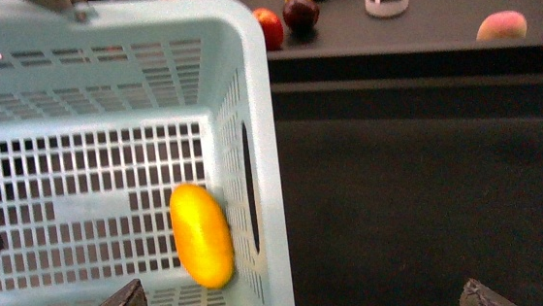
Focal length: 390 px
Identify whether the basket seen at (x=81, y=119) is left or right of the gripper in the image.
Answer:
Left
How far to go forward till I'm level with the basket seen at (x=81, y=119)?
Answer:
35 cm
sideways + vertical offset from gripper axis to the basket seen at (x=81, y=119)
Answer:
Left: 21 cm / down: 7 cm
